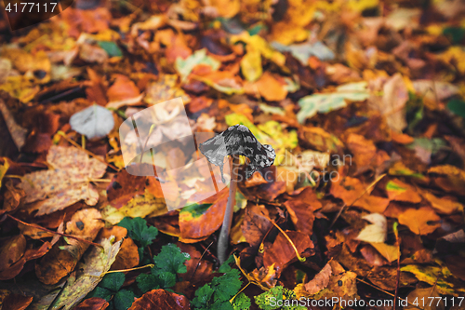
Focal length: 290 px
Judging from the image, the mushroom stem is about 11.0 centimetres long.
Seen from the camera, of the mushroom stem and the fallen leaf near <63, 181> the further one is the fallen leaf.
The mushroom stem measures 0.8 centimetres across.
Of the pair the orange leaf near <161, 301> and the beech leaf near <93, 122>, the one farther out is the beech leaf.
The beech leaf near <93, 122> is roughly 5.5 centimetres across.
